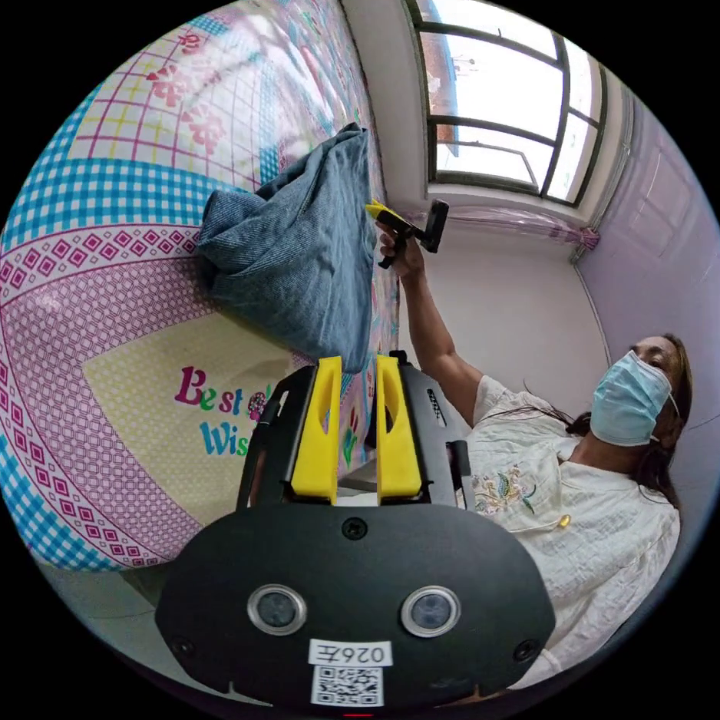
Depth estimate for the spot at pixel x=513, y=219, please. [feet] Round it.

5 ft

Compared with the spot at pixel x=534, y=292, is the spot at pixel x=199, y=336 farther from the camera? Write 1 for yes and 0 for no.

0

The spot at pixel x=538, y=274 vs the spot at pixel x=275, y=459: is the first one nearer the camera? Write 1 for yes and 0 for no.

0

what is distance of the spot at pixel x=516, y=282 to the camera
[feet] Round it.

6 ft

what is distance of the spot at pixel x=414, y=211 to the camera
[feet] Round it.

5 ft

